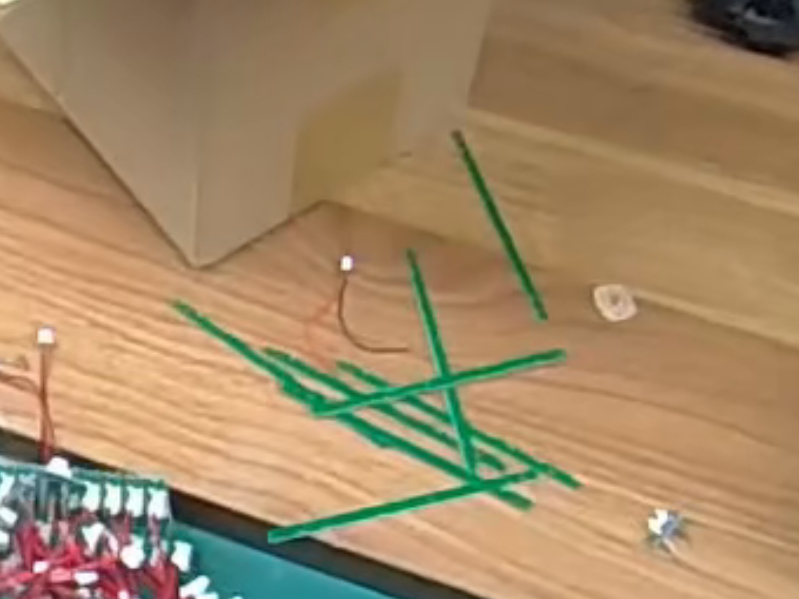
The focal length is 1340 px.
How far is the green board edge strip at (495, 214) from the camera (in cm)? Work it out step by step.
Edges: (456, 132), (544, 321)
Physical span ~ 7.5 cm
Apparent span = sqrt((544 - 456)**2 + (321 - 132)**2) = 208 px
Depth = focal length * physical span / apparent span = 1340 * 7.5 / 208 = 48.3 cm
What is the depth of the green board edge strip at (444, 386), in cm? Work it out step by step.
Edges: (326, 404), (565, 358)
Physical span ~ 8.1 cm
Apparent span = sqrt((565 - 326)**2 + (404 - 358)**2) = 243 px
Depth = focal length * physical span / apparent span = 1340 * 8.1 / 243 = 44.7 cm
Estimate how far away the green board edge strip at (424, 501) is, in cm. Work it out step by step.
Edges: (270, 531), (526, 492)
Physical span ~ 8.2 cm
Apparent span = sqrt((526 - 270)**2 + (531 - 492)**2) = 259 px
Depth = focal length * physical span / apparent span = 1340 * 8.2 / 259 = 42.4 cm
